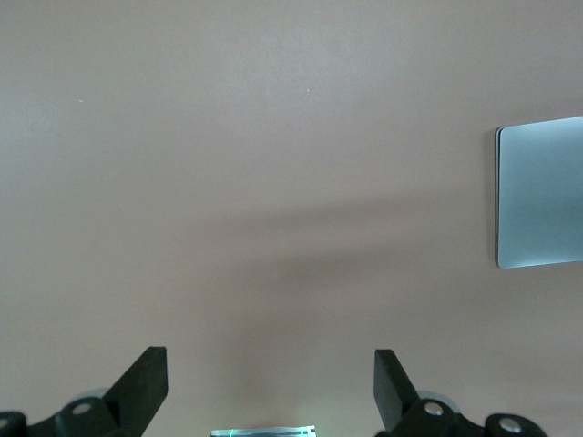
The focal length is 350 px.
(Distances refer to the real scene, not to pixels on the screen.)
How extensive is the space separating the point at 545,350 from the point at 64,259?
791 millimetres

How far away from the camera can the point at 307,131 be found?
1.629 ft

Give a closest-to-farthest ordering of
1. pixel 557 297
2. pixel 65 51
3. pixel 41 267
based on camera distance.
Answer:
pixel 65 51, pixel 557 297, pixel 41 267

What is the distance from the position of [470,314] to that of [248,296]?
1.160 feet

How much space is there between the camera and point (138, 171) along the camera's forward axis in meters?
0.53

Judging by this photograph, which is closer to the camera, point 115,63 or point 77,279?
point 115,63

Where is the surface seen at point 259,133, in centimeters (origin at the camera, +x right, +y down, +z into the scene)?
(-5.0, -12.6, 50.1)

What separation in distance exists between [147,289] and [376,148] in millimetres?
423

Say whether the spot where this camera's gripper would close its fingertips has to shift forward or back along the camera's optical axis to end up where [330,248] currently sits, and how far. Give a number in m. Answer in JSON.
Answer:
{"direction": "forward", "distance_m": 0.375}

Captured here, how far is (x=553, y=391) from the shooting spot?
1.904 feet

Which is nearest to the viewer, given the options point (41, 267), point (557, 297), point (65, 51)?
point (65, 51)

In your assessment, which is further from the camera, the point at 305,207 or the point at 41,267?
the point at 41,267

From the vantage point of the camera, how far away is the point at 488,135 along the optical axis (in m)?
0.48

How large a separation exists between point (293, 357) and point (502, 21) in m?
0.57

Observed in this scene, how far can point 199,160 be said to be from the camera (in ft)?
1.69

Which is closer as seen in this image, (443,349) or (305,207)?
(305,207)

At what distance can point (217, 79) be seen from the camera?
485 mm

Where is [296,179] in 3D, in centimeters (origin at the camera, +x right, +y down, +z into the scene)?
(0.3, -6.2, 51.5)

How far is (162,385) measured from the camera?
0.15 m

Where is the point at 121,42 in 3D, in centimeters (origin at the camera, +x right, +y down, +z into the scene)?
(-23.6, -24.7, 47.9)

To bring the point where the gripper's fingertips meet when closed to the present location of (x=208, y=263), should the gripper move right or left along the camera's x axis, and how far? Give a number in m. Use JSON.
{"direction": "left", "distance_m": 0.125}

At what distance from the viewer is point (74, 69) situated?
1.612 feet

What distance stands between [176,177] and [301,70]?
9.34 inches

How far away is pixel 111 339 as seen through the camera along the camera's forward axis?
60.4 cm

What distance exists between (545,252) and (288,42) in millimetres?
477

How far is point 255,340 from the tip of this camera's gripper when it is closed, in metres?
0.45

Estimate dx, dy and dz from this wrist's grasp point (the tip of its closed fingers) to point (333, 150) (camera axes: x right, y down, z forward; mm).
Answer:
(66, -164, 337)
